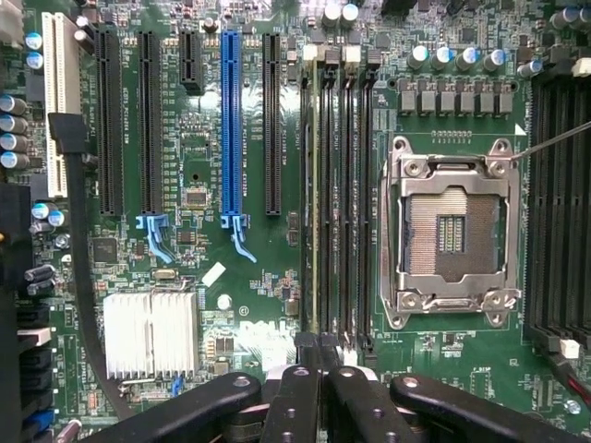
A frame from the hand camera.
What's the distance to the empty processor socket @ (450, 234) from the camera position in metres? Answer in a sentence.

The range from the camera to the empty processor socket @ (450, 234) is 0.194 metres.

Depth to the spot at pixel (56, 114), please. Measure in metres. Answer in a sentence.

The camera is separated from the spot at pixel (56, 114) by 0.162 metres.

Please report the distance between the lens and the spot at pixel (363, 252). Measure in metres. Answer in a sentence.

Looking through the camera, the spot at pixel (363, 252) is about 0.192 metres away.

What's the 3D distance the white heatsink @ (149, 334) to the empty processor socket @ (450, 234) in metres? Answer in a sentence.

The Euclidean distance from the white heatsink @ (149, 334) to the empty processor socket @ (450, 234) measures 0.165 metres.

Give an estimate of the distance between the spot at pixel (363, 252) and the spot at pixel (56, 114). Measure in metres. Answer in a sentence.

The vector from the spot at pixel (363, 252) to the spot at pixel (56, 114) has a length of 0.160 metres.

